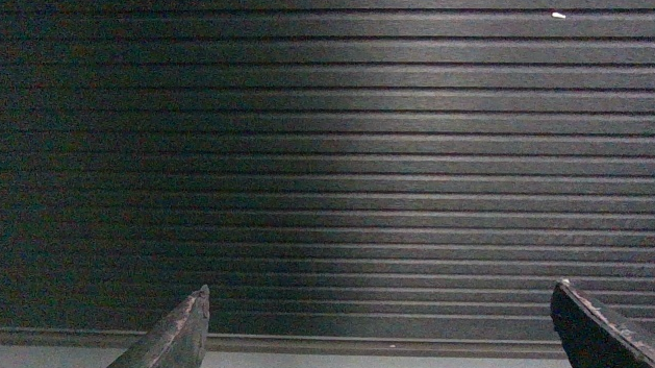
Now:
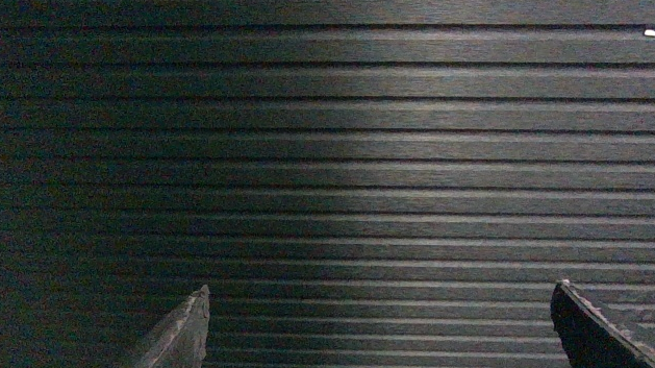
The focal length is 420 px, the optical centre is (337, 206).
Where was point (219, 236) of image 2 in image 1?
[257, 199]
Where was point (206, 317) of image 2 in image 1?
on the gripper
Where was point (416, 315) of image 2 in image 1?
[410, 266]
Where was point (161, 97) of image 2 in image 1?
[220, 89]
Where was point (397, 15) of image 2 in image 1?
[395, 30]
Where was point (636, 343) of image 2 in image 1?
on the gripper
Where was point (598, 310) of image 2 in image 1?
on the gripper
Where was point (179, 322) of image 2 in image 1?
on the gripper
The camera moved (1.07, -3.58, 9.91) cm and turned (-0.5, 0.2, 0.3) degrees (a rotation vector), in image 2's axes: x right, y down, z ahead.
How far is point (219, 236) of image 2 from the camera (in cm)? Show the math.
In image 1: (257, 199)
Lens distortion: small
With the camera's turn undone = (257, 199) rotated by (0.5, -0.2, -0.3) degrees = (255, 196)
Shift in y = 196 − 236 = -40 px
Pixels from centre = 196 − 206 = -10 px
Depth = (focal length × move down − pixels from centre × move ahead) / shift = (420 × (-3.58) − (-10) × 9.91) / (-40) = (-1503.6 − (-99.1)) / (-40) = -1404.5 / (-40) = 35.1 cm
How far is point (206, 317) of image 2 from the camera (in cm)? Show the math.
In image 1: it moves with the camera, so can't triangulate
Depth by eye ≈ 10.0 cm
